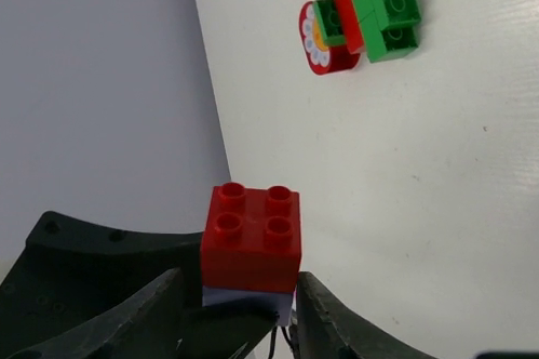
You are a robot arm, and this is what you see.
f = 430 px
Only counting the approach direction, the small green lego at (325,8) is forward of the fingertip plane by 10 inches.
Centering the tool tip on the small green lego at (325,8) calls for a sideways translation of 2 inches right.
The picture puts the red lego at (251,251) at a depth of 5 inches.
